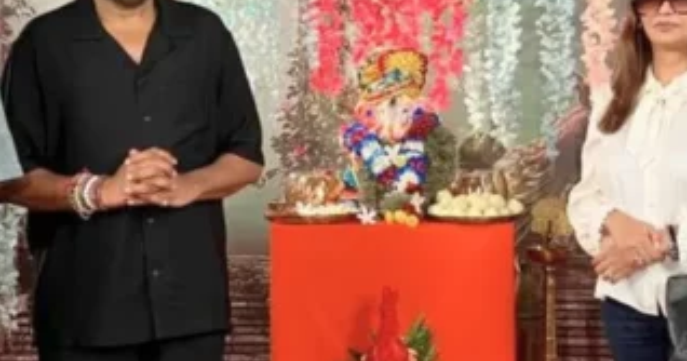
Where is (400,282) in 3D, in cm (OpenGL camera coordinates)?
(15, -27, -347)

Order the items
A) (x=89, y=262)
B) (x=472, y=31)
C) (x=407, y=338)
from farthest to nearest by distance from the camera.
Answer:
(x=472, y=31)
(x=407, y=338)
(x=89, y=262)

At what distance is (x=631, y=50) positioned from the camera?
3.10m

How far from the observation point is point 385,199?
11.6 feet

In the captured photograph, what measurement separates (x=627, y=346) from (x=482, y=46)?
2.94m

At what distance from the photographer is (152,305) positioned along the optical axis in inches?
108

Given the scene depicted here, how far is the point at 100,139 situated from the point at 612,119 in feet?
3.99

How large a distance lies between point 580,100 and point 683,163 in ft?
9.44

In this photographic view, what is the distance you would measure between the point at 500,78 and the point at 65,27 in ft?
10.7

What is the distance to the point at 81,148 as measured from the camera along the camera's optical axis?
2.78m

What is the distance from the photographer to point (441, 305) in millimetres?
3476

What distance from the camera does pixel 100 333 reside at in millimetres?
2723

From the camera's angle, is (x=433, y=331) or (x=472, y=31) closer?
(x=433, y=331)

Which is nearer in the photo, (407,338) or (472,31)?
(407,338)

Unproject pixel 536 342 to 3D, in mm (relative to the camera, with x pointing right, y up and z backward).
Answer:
(781, -655, -5206)

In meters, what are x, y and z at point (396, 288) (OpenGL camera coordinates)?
(0.14, -0.29, -3.46)

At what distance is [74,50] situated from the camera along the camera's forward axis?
2.77 m

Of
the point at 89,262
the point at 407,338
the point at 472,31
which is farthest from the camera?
the point at 472,31

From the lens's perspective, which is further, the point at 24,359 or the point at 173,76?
the point at 24,359

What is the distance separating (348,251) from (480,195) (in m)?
0.39

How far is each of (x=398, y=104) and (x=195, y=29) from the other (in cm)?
86

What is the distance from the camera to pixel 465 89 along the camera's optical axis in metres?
5.81

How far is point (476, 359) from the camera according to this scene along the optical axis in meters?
3.49
